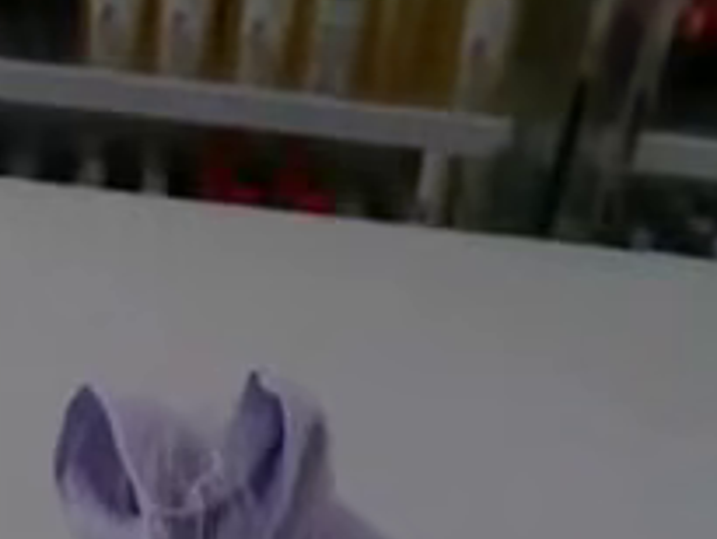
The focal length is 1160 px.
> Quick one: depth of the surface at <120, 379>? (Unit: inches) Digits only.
17.2
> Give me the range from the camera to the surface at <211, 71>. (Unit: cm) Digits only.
113.1
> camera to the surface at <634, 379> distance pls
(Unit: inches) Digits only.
21.0
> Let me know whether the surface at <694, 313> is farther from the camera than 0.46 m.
Yes
